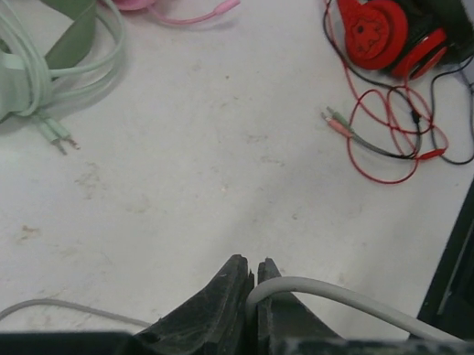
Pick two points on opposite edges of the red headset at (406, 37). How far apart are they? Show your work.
Real span ≈ 13.2 cm
Edge pixels: (345, 37), (447, 37)
Apparent span = 447 − 345 = 102 px
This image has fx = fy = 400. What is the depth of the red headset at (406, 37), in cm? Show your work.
Distance = focal length × real span / apparent span = 400 × 13.2 / 102 = 51.8 cm
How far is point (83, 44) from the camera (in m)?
0.38
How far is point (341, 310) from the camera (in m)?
0.41
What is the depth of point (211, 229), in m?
0.39
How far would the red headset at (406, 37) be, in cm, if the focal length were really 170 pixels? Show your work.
Distance = focal length × real span / apparent span = 170 × 13.2 / 102 = 22.0 cm
